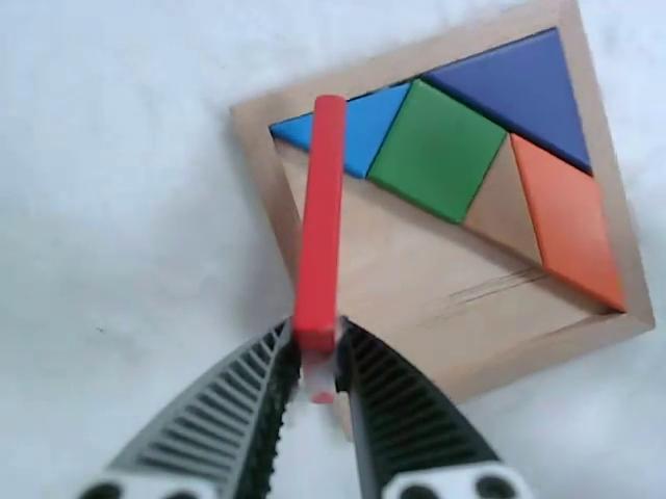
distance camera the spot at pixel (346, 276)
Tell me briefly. Roughly 15.1 centimetres from the viewpoint.
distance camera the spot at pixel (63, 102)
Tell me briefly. Somewhere near 13.9 centimetres.
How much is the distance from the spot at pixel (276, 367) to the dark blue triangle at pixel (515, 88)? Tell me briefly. ~10.5 centimetres
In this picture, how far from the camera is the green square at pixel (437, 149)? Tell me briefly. It's 14.3 centimetres away.
